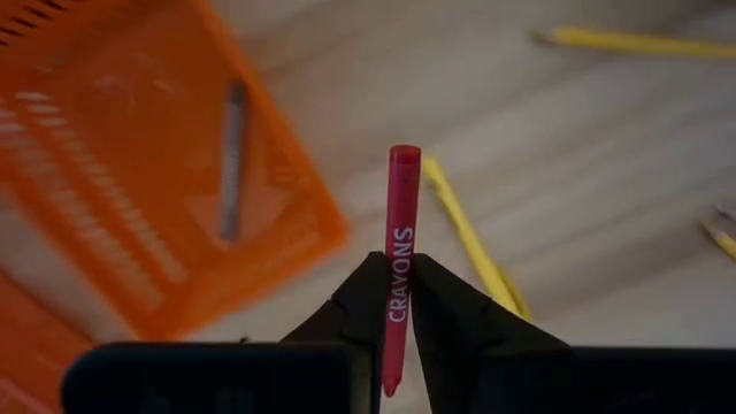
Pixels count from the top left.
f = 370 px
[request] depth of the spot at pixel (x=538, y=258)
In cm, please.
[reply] 23.4
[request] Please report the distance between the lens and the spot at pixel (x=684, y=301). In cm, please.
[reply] 25.0
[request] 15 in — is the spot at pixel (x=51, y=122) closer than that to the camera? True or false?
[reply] true
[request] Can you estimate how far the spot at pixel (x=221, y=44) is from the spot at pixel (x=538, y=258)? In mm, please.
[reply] 219
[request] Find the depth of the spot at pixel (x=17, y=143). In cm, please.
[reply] 16.1
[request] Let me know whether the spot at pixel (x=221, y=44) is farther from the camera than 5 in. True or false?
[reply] true
